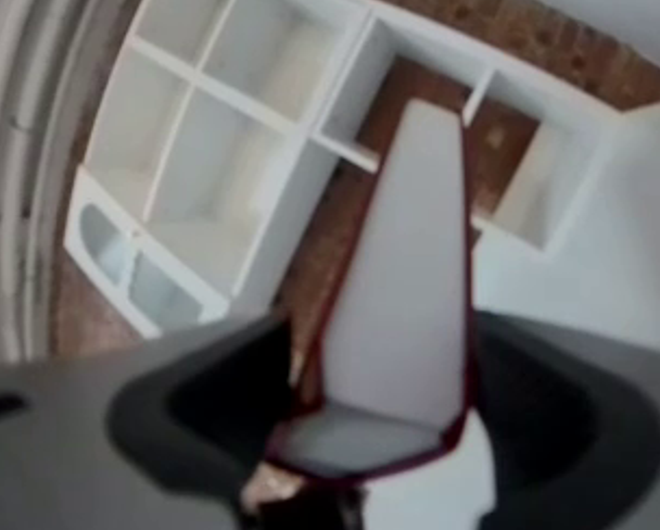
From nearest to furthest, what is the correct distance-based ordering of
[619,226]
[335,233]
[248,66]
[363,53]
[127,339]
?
[619,226]
[363,53]
[248,66]
[335,233]
[127,339]

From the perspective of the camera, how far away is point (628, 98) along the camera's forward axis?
1.830ft

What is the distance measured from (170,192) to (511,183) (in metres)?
0.825

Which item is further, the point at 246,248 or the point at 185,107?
the point at 246,248

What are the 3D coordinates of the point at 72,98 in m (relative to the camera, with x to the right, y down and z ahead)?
(-1.136, -0.616, 1.117)

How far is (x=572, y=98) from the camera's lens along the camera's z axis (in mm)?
399

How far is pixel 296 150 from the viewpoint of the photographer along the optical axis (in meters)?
0.585

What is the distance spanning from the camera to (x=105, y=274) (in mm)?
873

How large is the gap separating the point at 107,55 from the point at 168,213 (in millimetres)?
887

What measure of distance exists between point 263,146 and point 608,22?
96.3 cm

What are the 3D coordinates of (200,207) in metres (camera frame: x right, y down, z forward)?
(-0.369, -0.149, 0.908)

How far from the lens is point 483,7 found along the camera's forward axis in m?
0.597

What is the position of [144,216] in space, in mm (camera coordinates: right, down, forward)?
(-462, -99, 774)

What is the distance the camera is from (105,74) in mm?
1073

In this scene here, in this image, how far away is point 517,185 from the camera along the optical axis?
659mm

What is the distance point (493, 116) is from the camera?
680 millimetres

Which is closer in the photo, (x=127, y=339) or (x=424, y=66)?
(x=424, y=66)

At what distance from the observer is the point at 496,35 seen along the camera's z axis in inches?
24.19

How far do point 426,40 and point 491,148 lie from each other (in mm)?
362

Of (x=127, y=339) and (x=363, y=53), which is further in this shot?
(x=127, y=339)

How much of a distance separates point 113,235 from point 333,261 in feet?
2.089

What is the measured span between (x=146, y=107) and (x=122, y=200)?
0.287m

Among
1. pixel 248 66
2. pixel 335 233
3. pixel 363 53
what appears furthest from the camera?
pixel 335 233
